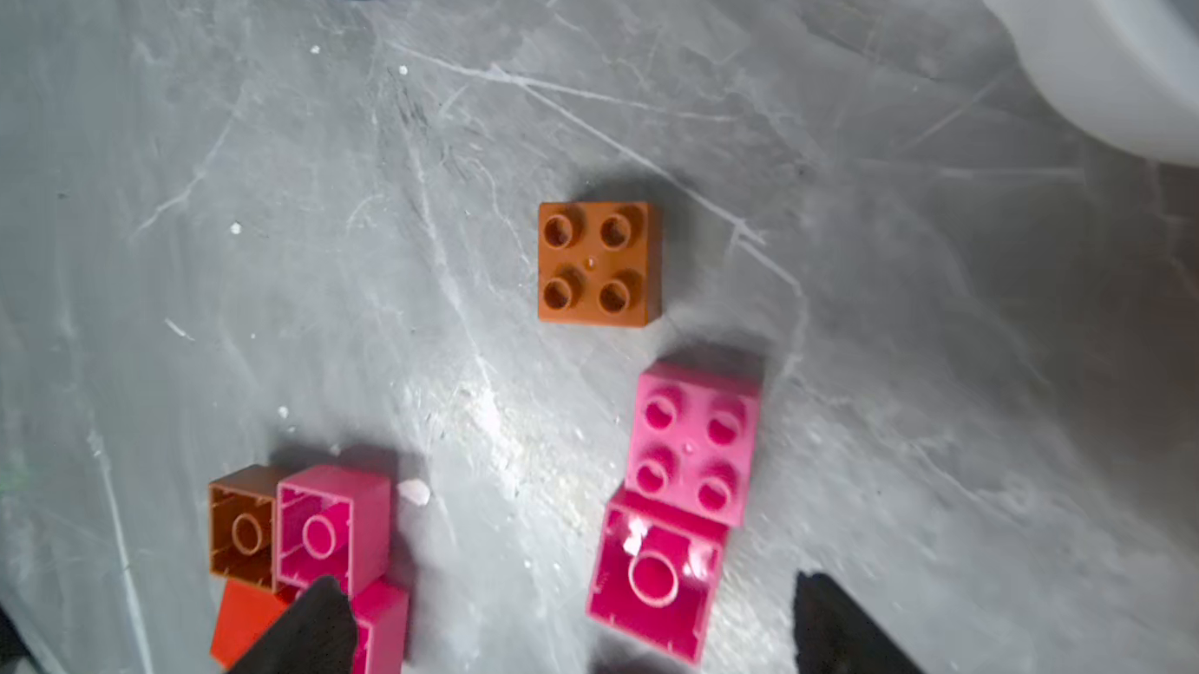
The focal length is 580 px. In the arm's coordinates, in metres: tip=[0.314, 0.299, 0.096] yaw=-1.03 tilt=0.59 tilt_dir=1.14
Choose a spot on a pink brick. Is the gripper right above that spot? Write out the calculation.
Pink brick: pixel (693, 410)
Going straight down, the gripper lands at: (652, 489)
Error right in the picture ≈ 0.010 m
Error up in the picture ≈ 0.020 m
Picture right, in the arm's axes = (cos(yaw), sin(yaw)) = (cos(-1.03), sin(-1.03)) = (0.515, -0.857)
Picture up, in the arm's axes = (-sin(yaw), cos(yaw)) = (0.857, 0.515)
Move = error right × picture right + error up × picture up = 0.010 × (0.515, -0.857) + 0.020 × (0.857, 0.515) = (0.022, 0.002) m
New position = tip + move = (0.314, 0.299) + (0.022, 0.002) = (0.336, 0.301) m
Distance to move = √(0.022² + 0.002²) = 0.022 m
Lined up (within 0.02 m)? 0.022 ≥ 0.02, so no
